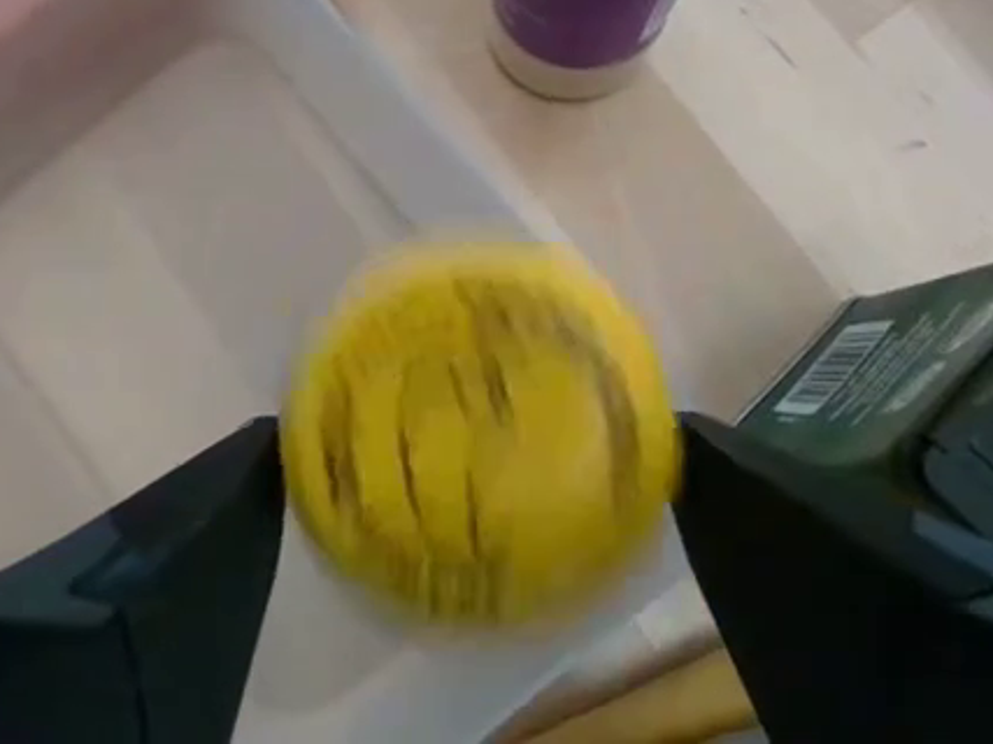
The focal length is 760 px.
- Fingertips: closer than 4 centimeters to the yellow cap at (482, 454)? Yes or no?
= Yes
